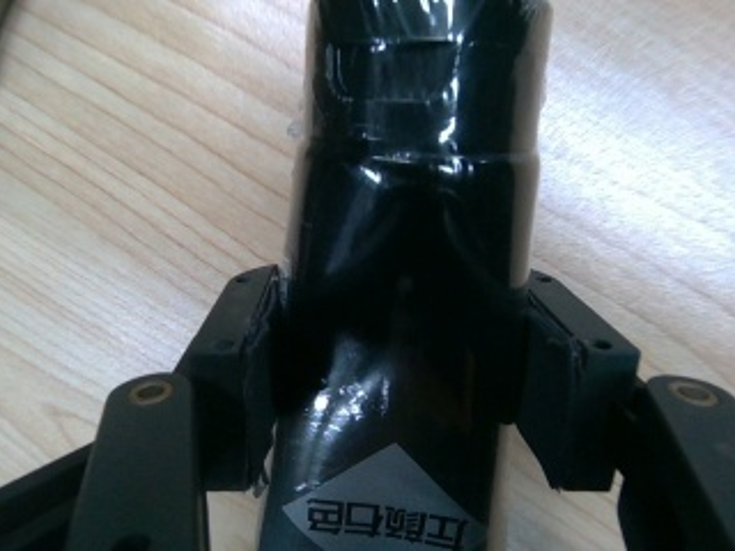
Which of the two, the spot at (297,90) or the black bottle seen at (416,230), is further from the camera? spot at (297,90)
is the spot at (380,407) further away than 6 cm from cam Yes
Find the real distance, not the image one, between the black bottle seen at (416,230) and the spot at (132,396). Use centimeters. 4.5
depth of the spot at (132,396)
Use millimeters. 65
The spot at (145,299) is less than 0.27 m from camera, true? Yes
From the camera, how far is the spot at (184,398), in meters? 0.065
